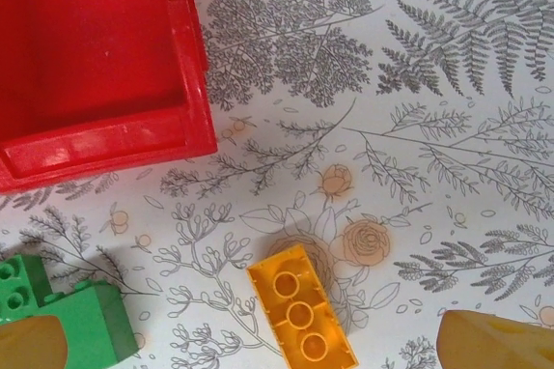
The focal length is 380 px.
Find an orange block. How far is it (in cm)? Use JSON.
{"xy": [317, 350], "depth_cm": 18.4}
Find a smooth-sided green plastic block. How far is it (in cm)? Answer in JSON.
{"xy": [8, 292], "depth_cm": 19.4}
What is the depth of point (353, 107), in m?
0.23
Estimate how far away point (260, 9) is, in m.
0.25
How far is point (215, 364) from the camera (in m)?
0.20
